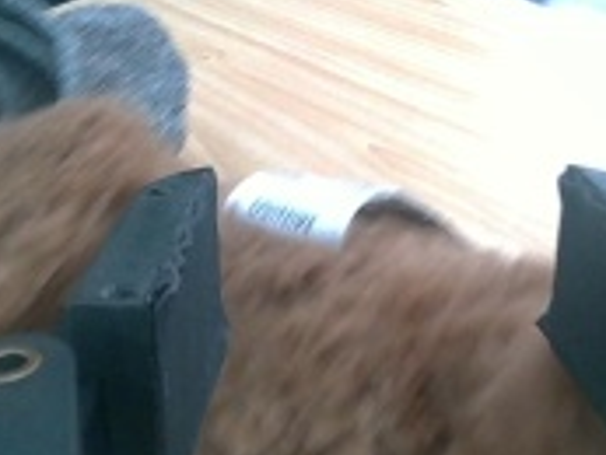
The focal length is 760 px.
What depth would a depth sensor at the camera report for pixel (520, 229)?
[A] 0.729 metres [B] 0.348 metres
B
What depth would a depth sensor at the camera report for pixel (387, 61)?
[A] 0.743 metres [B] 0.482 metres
B
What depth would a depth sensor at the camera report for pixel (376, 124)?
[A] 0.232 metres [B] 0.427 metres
B
